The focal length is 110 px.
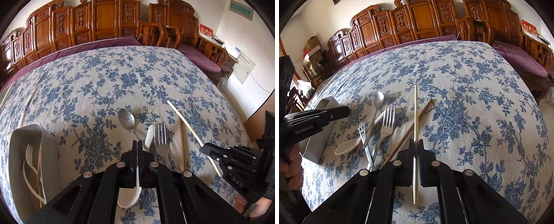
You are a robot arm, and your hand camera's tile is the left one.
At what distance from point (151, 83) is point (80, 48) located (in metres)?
0.820

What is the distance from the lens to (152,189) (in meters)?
0.143

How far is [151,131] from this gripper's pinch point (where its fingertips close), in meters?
0.066

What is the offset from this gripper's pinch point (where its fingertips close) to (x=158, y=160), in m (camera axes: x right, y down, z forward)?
(0.038, 0.040, 0.042)

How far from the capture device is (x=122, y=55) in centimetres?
37.1

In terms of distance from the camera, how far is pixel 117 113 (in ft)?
0.705

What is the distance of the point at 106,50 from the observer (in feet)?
1.290

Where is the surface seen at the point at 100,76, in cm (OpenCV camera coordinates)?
(-10.7, -11.7, 27.9)

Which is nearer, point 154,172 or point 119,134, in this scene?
point 154,172

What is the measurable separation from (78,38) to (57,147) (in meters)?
1.093

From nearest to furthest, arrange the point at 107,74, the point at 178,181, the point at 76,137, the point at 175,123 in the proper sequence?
the point at 178,181 → the point at 76,137 → the point at 175,123 → the point at 107,74

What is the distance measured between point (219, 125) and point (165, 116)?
166mm

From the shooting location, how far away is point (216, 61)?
32.38 inches

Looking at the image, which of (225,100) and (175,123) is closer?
(175,123)

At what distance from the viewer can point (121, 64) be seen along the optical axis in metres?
0.327

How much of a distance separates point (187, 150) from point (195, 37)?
1503mm

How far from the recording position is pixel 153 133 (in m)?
0.190

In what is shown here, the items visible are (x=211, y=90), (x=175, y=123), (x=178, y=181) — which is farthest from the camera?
(x=211, y=90)

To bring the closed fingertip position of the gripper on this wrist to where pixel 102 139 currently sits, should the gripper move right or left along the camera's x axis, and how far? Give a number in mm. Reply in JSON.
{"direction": "left", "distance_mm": 64}

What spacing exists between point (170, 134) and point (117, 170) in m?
0.153

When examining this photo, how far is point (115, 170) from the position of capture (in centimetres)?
7.2

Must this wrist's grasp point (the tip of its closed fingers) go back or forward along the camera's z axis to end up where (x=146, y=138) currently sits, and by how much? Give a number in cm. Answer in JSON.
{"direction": "forward", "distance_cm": 5.5}

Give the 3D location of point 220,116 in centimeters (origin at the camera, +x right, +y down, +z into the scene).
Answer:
(25.1, -0.1, 24.8)

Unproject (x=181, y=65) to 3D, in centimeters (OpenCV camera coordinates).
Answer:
(18.5, -22.0, 38.2)

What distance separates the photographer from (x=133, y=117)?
0.701ft

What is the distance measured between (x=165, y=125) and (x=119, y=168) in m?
0.156
